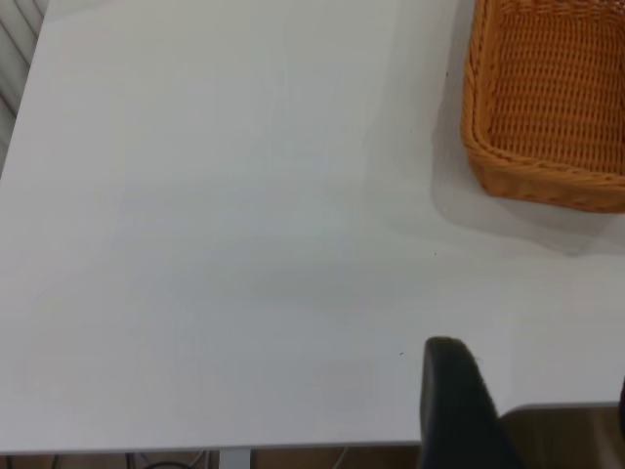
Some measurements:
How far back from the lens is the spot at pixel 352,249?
0.522 m
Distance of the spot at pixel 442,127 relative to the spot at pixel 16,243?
0.405 m
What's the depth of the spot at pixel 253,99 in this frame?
0.602 m
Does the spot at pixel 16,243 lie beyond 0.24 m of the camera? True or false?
true
